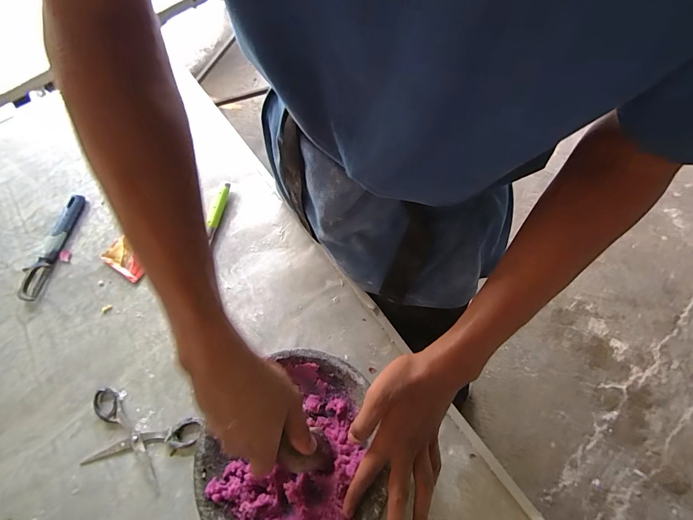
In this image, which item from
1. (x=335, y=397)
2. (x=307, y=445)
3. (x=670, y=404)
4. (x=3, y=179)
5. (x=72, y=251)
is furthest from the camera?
(x=670, y=404)

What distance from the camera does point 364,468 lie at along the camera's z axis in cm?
32.5

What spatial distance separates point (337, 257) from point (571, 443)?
102.2 centimetres

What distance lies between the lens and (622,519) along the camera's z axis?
2.960 ft

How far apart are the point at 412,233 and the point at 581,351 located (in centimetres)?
106.6

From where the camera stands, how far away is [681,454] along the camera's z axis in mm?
952

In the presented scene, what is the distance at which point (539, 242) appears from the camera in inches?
11.42

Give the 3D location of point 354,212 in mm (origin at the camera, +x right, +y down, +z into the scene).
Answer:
(8, -49, 351)

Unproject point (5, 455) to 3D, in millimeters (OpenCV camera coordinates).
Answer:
(-417, 239, 415)

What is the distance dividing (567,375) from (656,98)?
1109 mm

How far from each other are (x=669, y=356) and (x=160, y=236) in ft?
4.778

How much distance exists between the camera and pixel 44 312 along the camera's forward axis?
49.6 centimetres

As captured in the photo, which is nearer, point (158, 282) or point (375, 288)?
point (158, 282)

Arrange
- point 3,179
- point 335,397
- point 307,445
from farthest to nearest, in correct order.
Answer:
point 3,179
point 335,397
point 307,445

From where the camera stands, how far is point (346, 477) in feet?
1.086

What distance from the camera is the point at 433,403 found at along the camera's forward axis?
0.328 m

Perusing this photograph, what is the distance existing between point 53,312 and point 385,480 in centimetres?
51.6

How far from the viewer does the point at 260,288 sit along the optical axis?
490 mm

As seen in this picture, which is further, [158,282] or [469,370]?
[469,370]

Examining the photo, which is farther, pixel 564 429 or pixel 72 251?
pixel 564 429

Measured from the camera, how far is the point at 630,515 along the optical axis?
90.6 centimetres

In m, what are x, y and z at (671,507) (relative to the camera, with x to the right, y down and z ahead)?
(0.860, 0.655, 0.896)

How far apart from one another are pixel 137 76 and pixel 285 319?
12.84 inches
